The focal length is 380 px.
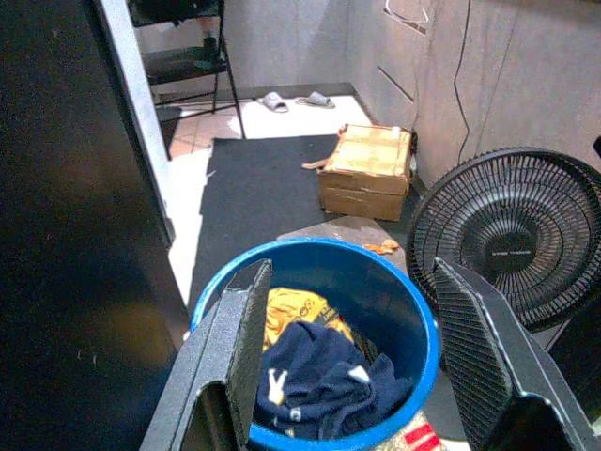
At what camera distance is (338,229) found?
1340mm

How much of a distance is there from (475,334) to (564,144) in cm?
87.5

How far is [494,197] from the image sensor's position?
605mm

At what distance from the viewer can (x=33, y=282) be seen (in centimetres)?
20.8

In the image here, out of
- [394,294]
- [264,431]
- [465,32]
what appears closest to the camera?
[264,431]

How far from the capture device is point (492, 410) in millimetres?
72

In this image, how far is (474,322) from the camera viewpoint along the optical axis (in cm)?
8.3

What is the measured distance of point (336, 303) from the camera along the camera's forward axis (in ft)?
2.096

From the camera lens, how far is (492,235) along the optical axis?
625 millimetres

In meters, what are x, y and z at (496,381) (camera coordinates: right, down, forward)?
(0.036, 0.029, 0.072)

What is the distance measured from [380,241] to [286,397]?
876 mm

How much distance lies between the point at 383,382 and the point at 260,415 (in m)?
0.163

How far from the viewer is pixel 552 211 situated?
59.9 centimetres

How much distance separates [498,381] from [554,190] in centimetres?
62.7

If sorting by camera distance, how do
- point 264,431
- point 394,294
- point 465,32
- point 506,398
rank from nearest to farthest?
point 506,398, point 264,431, point 394,294, point 465,32

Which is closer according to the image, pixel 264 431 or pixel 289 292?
pixel 264 431

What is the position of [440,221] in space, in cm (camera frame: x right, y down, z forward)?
(22.5, -0.9, 62.9)

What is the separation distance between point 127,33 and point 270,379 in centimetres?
98.6

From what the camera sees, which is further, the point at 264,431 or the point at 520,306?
the point at 520,306

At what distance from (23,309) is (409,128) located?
1.492 meters

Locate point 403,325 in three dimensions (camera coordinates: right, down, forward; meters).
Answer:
(0.142, 0.140, 0.544)

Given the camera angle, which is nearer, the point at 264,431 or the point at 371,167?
the point at 264,431

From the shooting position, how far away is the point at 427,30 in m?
1.289
